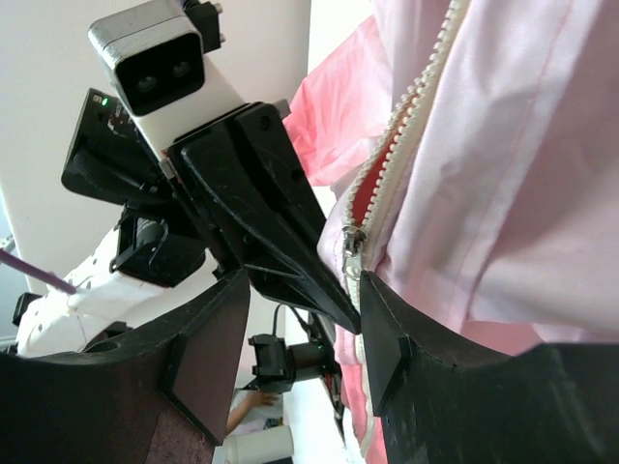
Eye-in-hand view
quick q: the spot at pixel 162,420 under 88 millimeters from the cam? Return a boolean.
=> True
Locate the slider and estimate the distance from the camera (mm).
=> 350,243, 155 millimeters
